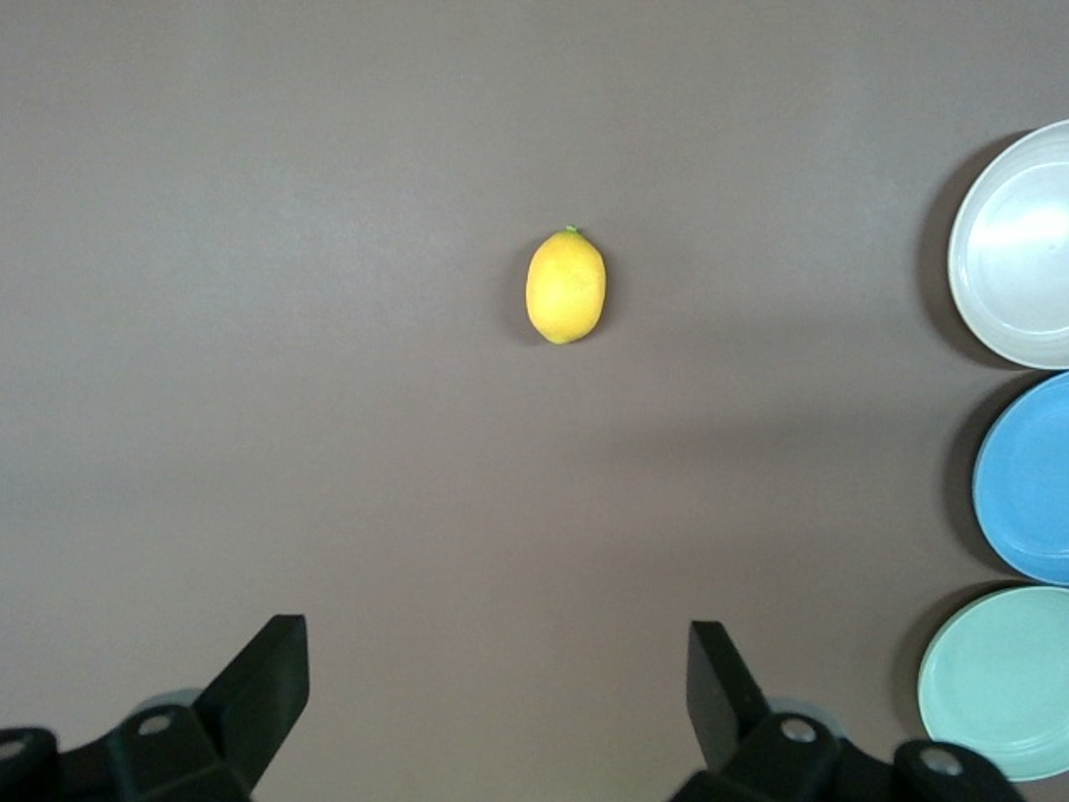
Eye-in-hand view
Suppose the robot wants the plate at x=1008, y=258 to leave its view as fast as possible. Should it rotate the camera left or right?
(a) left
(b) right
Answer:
a
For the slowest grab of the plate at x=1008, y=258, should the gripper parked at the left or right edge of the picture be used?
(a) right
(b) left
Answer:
b
